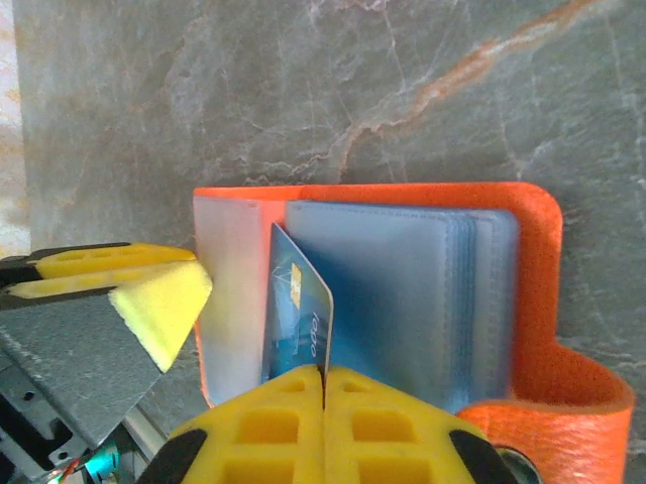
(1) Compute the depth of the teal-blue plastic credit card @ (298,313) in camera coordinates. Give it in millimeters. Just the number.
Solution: 105
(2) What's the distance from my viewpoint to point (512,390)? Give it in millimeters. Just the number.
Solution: 79
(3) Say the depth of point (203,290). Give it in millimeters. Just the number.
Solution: 156
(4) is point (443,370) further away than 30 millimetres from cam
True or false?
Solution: True
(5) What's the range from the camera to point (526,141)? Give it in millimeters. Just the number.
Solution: 81
